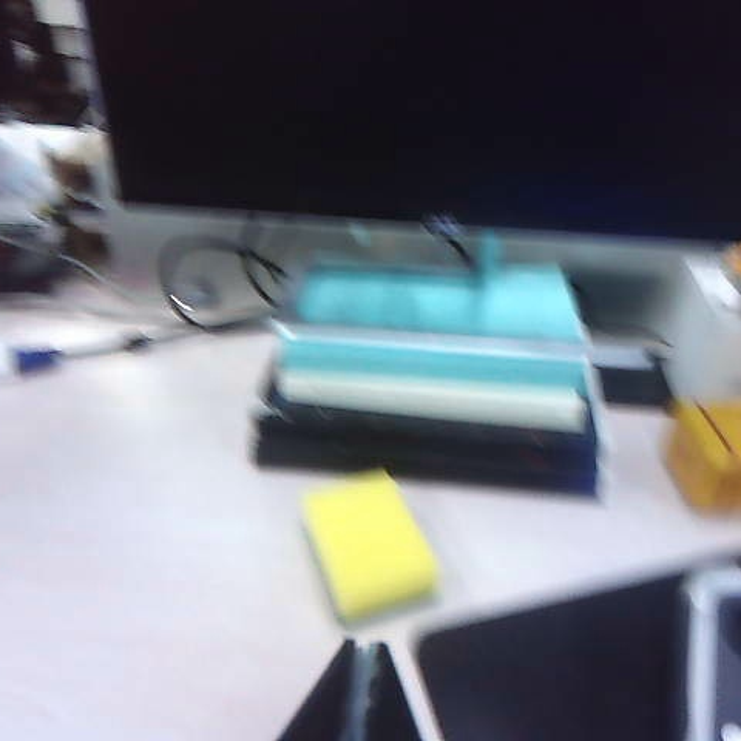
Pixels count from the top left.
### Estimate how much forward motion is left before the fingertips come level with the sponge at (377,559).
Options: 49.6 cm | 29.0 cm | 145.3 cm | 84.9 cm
29.0 cm

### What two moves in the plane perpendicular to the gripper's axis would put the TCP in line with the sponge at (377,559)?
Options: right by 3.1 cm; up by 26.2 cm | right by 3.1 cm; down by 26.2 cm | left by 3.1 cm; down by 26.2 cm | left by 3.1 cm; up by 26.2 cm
left by 3.1 cm; down by 26.2 cm

